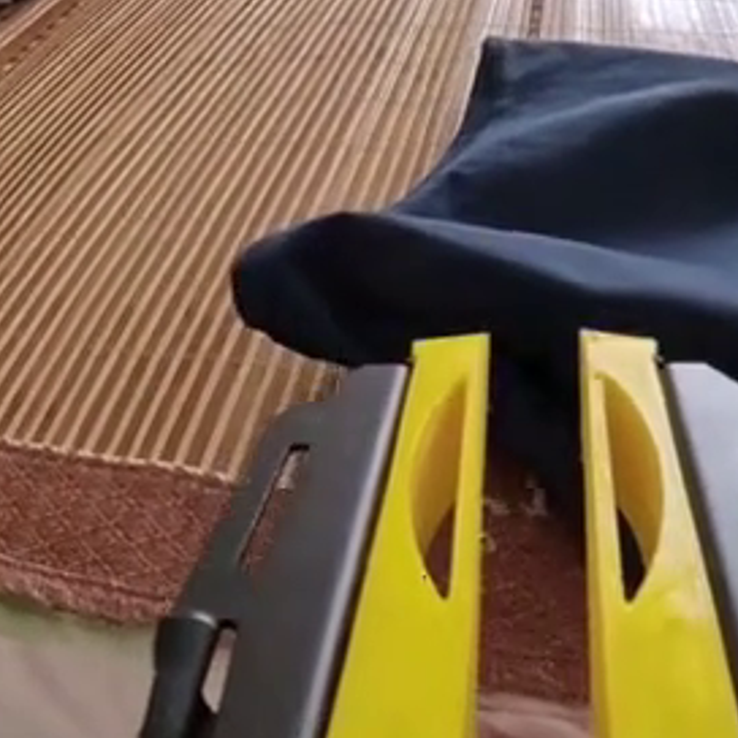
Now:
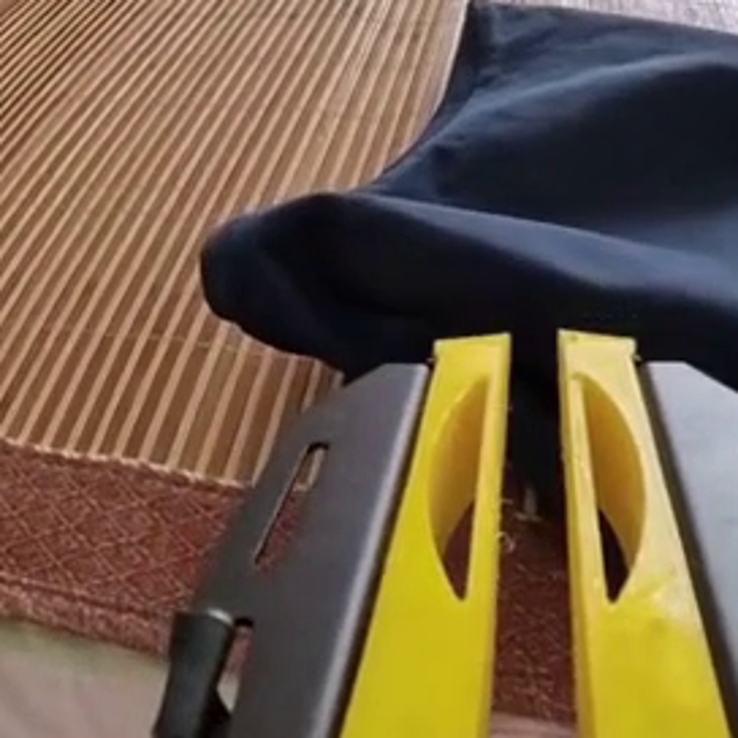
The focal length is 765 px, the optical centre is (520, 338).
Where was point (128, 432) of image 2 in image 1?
[165, 438]
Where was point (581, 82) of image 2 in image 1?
[591, 110]
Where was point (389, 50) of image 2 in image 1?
[410, 86]
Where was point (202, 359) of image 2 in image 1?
[235, 370]
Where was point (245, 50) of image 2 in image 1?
[275, 90]
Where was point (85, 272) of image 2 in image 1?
[126, 296]
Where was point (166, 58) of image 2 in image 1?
[200, 99]
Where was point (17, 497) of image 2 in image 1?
[60, 499]
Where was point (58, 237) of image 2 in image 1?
[100, 264]
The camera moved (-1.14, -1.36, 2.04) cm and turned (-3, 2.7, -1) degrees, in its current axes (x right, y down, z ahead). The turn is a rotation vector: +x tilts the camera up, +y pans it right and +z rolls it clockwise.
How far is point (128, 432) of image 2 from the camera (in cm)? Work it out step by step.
Same point in image 1: (165, 438)
Lens distortion: too large to triangulate
Depth by eye ~ 29.2 cm
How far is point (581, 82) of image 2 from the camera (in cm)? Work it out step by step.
Same point in image 1: (591, 110)
Lens distortion: too large to triangulate
Depth by eye ~ 38.5 cm
